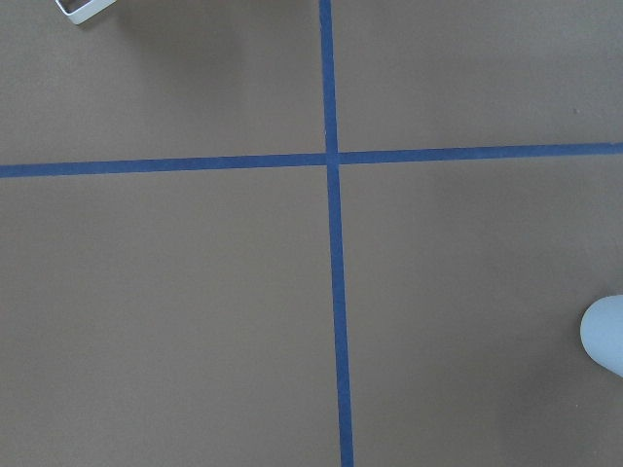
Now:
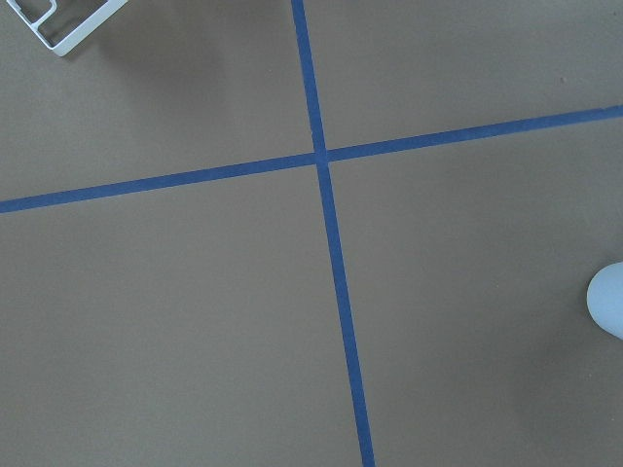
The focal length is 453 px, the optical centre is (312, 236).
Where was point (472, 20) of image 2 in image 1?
[495, 42]
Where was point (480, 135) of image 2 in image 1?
[491, 155]
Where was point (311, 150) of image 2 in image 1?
[323, 150]
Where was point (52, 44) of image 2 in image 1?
[68, 10]
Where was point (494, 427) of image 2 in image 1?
[477, 449]
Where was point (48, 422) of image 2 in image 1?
[15, 403]
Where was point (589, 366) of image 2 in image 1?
[576, 395]
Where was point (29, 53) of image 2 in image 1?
[43, 17]
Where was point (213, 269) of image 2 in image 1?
[209, 260]
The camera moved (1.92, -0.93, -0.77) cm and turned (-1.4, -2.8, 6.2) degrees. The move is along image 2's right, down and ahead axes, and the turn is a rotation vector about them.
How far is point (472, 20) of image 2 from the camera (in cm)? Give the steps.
Same point in image 1: (495, 42)
Lens distortion: small
With the camera's turn undone = (495, 42) rotated by (1.4, 2.8, -6.2) degrees = (500, 4)
Disparity in x = 500 − 472 = 28 px
Pixels from centre = 500 − 312 = 188 px
Depth = (focal length × move right − pixels from centre × move ahead) / disparity = (453 × 1.92 − 188 × (-0.77)) / 28 = (869.76 − (-144.76)) / 28 = 1014.52 / 28 = 36.2 cm
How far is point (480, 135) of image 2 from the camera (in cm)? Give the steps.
Same point in image 1: (491, 155)
Lens distortion: small
With the camera's turn undone = (491, 155) rotated by (1.4, 2.8, -6.2) degrees = (507, 121)
Disparity in x = 507 − 480 = 27 px
Pixels from centre = 507 − 312 = 195 px
Depth = (focal length × move right − pixels from centre × move ahead) / disparity = (453 × 1.92 − 195 × (-0.77)) / 27 = (869.76 − (-150.15)) / 27 = 1019.91 / 27 = 37.8 cm
